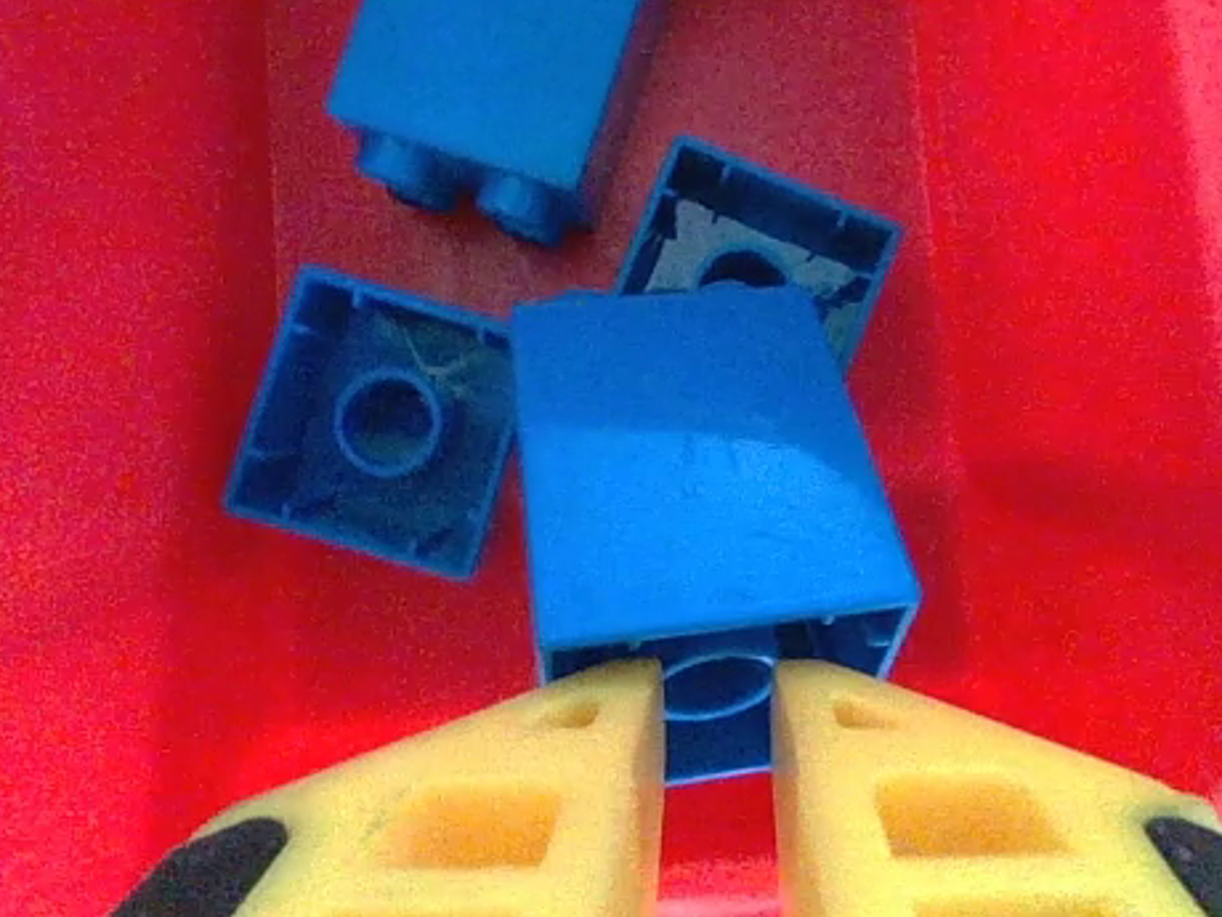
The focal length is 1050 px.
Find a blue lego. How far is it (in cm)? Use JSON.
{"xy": [694, 482], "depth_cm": 9.3}
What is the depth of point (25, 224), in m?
0.095
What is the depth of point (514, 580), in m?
0.150
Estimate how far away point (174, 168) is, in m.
0.125
